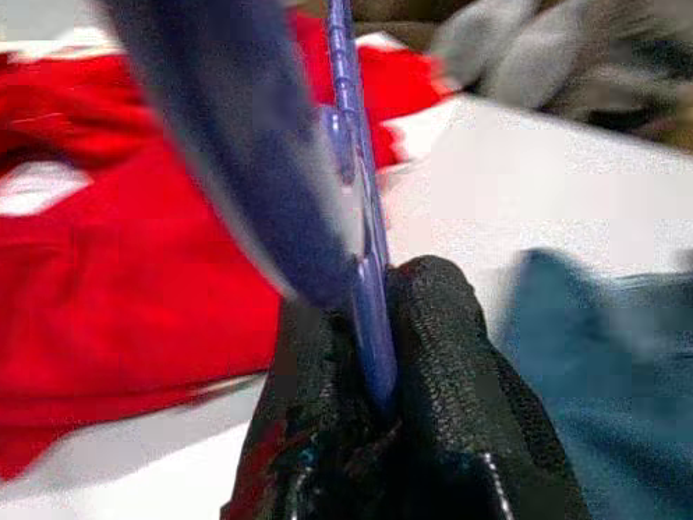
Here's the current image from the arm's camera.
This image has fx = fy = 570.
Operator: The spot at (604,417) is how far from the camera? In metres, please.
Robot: Approx. 0.253 meters.
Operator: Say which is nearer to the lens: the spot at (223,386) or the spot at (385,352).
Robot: The spot at (385,352).
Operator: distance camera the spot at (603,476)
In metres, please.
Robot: Approx. 0.236 meters.
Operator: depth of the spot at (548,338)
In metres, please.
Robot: Approx. 0.307 meters.
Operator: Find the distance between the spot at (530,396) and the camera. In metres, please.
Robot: Approx. 0.065 meters.
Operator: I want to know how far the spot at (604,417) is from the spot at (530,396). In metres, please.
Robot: Approx. 0.217 meters.
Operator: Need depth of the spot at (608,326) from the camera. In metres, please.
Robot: Approx. 0.313 meters.
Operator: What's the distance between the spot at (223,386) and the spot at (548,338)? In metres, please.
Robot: Approx. 0.174 meters.
